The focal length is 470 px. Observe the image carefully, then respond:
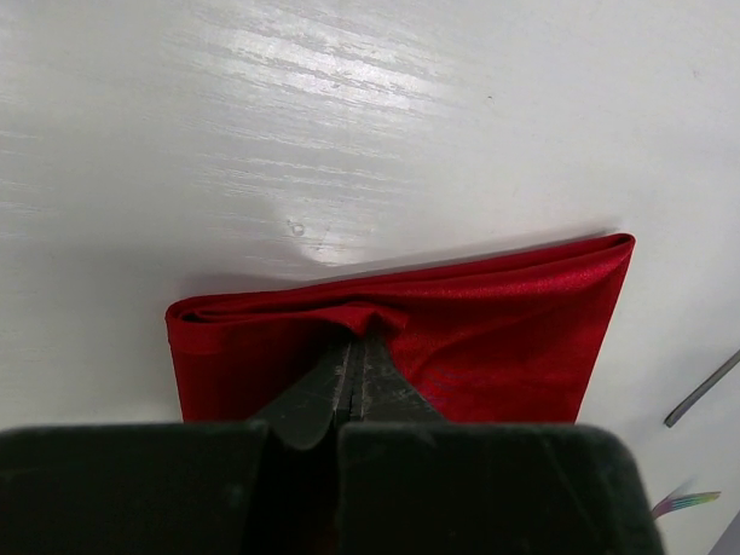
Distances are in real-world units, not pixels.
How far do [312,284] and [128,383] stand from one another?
57mm

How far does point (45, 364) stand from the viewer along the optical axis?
0.12 m

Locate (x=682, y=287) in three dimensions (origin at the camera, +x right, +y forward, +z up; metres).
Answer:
(0.164, 0.242, -0.005)

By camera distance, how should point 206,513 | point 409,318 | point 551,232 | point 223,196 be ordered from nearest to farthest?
point 206,513 < point 223,196 < point 409,318 < point 551,232

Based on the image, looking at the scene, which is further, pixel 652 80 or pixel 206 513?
pixel 652 80

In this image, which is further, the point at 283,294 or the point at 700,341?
the point at 700,341

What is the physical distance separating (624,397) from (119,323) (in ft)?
0.87

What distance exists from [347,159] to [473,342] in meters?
0.09

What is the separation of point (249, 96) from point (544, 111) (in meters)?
0.09

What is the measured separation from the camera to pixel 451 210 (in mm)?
151

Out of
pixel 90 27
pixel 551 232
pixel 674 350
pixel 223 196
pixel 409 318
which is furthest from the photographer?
pixel 674 350

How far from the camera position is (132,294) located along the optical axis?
11.8 centimetres

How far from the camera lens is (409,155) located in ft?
0.44

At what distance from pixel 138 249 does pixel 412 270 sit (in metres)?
0.08

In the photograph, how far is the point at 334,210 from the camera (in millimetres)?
132

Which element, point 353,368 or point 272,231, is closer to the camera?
point 353,368

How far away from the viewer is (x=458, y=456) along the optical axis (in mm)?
32

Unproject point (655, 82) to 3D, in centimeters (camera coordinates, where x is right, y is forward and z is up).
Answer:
(10.2, 16.6, 7.0)

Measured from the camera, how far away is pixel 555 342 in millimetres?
196

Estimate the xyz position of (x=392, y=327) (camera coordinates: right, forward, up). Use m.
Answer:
(0.007, 0.153, -0.016)

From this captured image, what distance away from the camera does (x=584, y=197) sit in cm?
17.7

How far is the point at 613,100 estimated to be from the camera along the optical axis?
16.1 cm

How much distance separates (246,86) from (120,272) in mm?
53
